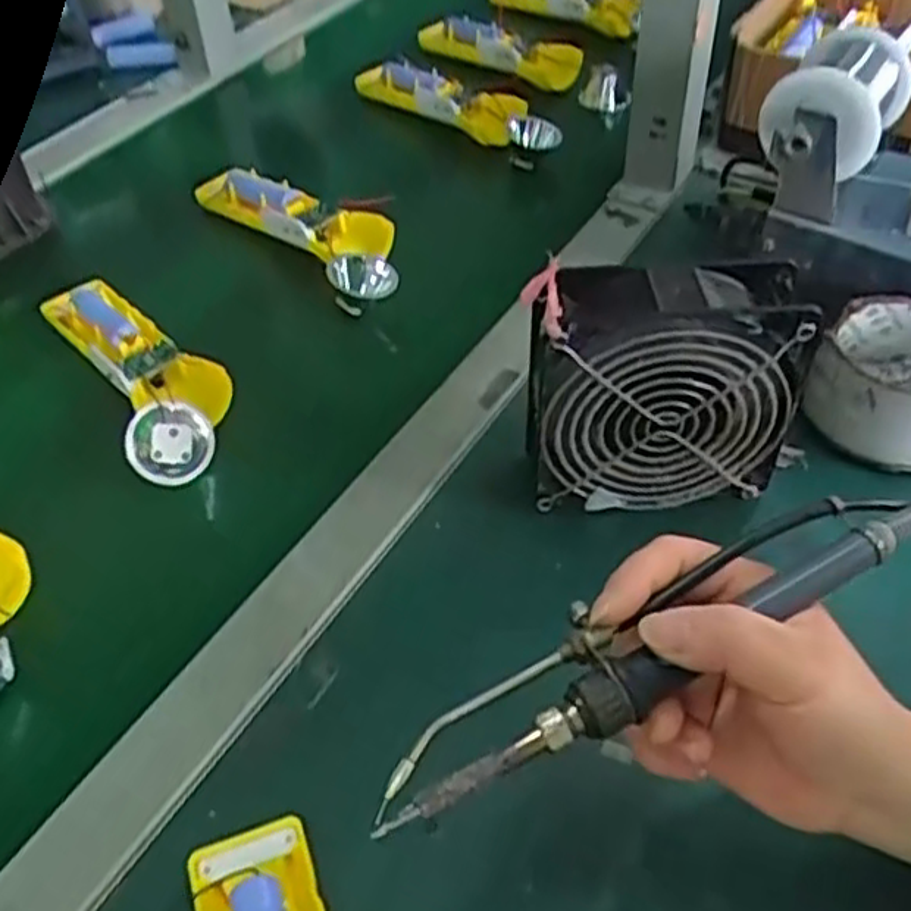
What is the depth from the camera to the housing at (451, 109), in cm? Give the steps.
Edges: (355, 76), (508, 125)
Actual size parallel to the image plane ≈ 13.3 cm
Size in the image = √((508 - 355)² + (125 - 76)²) = 161 px
Focal length ≈ 930 px
Distance from the camera = focal length · actual size / size in the image = 930 · 13.3 / 161 = 76.8 cm
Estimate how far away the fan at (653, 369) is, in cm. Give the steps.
Edges: (527, 384), (802, 384)
Actual size parallel to the image plane ≈ 13.4 cm
Size in the image = 802 - 527 = 275 px
Distance from the camera = focal length · actual size / size in the image = 930 · 13.4 / 275 = 45.3 cm
